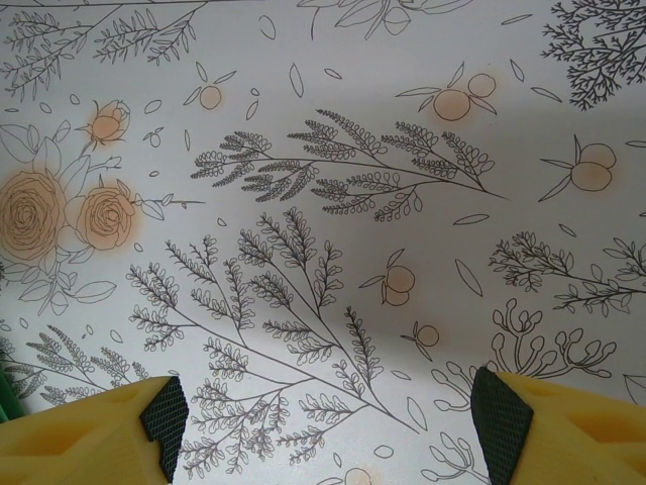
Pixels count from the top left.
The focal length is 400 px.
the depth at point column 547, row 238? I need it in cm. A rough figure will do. It's about 12 centimetres away.
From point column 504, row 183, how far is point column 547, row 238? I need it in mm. Close to 22 millimetres.
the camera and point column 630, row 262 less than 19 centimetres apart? Yes.
